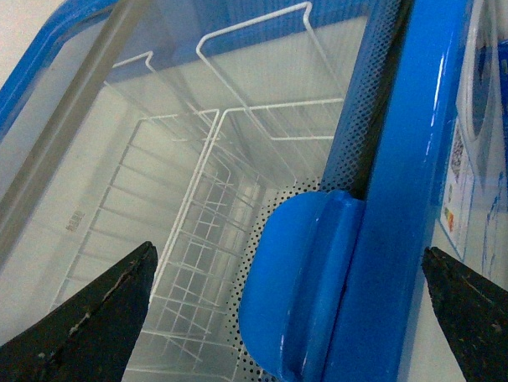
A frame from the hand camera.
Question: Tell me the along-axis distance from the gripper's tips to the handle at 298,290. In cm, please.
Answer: 1.0 centimetres more.

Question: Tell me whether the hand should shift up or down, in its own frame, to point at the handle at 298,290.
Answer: It's down in the gripper's frame.

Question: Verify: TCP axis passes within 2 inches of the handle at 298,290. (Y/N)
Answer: Y

